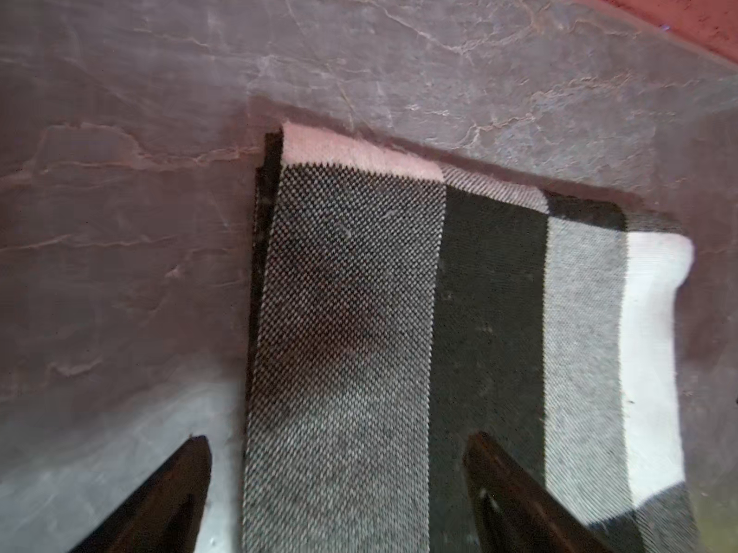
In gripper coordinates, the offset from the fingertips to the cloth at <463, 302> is 2.4 inches to the right, 0.3 inches up and 2.6 inches forward.
